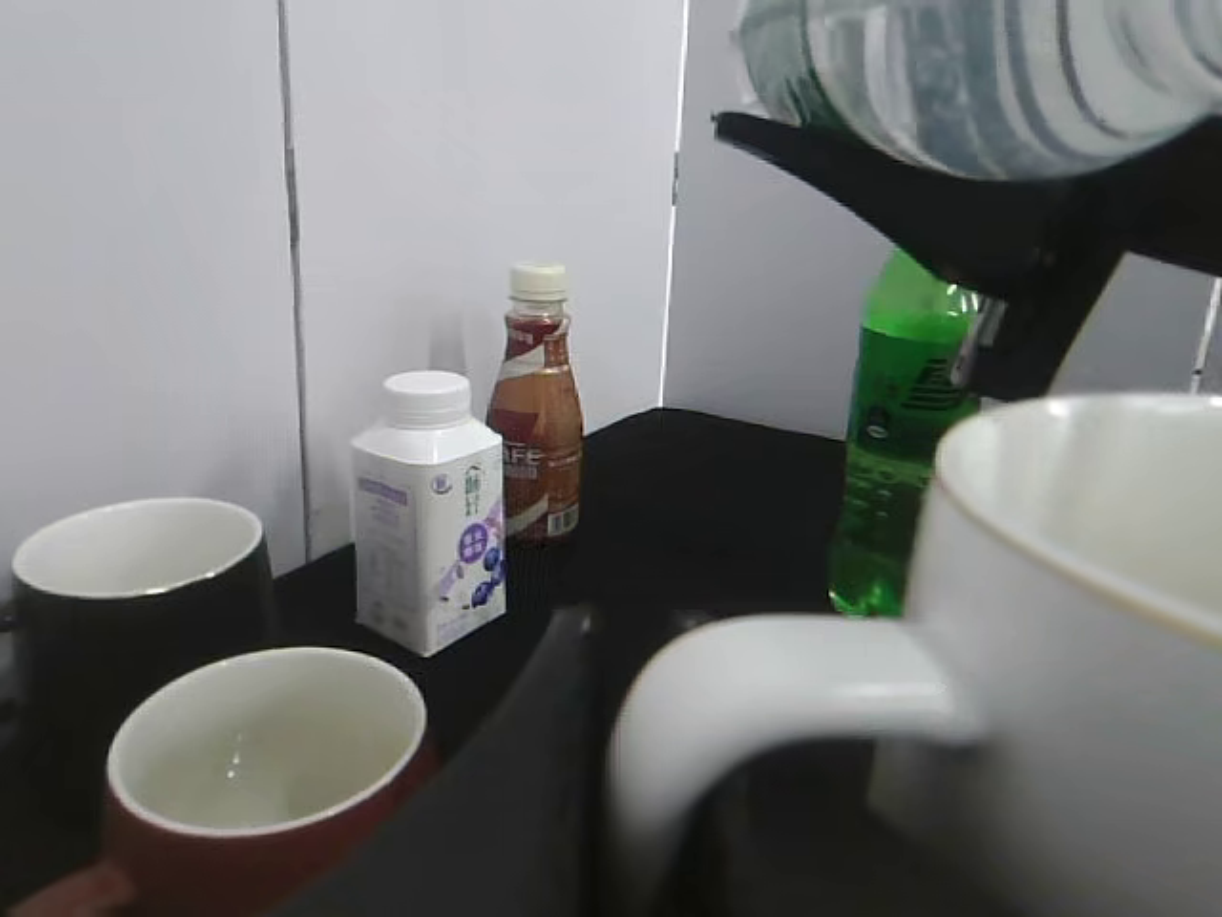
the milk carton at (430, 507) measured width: 7.4 cm
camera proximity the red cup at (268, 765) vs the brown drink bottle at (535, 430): the red cup
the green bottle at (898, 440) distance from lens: 44.6 cm
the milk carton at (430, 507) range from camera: 44.3 cm
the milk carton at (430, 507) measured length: 14.0 cm
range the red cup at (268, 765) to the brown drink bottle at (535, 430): 29.8 cm
